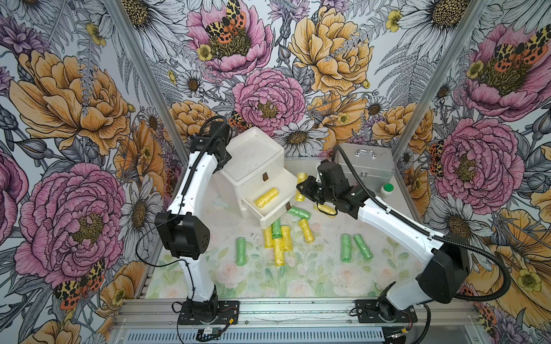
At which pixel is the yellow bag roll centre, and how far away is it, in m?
(286, 232), 0.928 m
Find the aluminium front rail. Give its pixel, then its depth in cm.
(248, 321), 74.5 cm
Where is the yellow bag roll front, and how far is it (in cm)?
(279, 242), 89.7 cm
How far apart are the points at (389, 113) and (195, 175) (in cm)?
95.9
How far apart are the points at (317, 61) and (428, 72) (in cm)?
47.5
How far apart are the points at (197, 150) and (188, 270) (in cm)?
31.5
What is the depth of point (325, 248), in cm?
91.3
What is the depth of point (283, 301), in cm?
78.8
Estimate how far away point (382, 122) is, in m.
1.100
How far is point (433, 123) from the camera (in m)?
0.968
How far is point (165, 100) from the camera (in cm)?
99.8
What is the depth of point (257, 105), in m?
1.028
